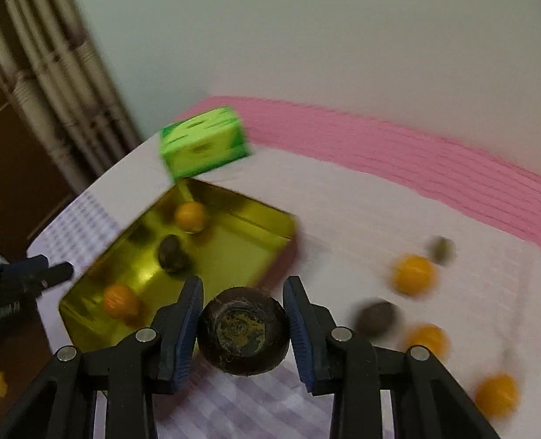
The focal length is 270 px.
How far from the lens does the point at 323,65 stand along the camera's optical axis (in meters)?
0.410

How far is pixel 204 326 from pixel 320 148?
0.348 meters

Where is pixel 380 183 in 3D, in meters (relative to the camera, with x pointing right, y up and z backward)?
(0.140, 0.044, -0.322)

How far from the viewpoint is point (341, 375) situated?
0.212 ft

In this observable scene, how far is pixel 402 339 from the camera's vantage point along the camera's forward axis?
0.648 ft

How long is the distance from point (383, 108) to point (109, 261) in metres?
0.465

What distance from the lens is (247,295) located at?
0.102 metres

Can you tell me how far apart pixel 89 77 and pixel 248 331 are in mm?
1269

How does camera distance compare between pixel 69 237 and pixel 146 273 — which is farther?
pixel 69 237

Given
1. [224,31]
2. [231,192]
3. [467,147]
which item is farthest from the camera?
[224,31]

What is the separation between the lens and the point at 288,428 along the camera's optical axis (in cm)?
16.6

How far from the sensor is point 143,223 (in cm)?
30.3

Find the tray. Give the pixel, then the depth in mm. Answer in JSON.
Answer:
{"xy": [226, 257], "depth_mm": 294}

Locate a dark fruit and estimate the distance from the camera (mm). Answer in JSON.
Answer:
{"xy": [376, 318], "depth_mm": 190}

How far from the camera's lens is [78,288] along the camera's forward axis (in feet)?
0.816

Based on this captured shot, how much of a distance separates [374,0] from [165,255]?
441mm

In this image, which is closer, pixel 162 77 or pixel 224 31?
pixel 224 31

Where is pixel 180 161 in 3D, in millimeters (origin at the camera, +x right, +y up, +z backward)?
(-134, 88, -386)

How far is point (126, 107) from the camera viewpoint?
103.7 centimetres
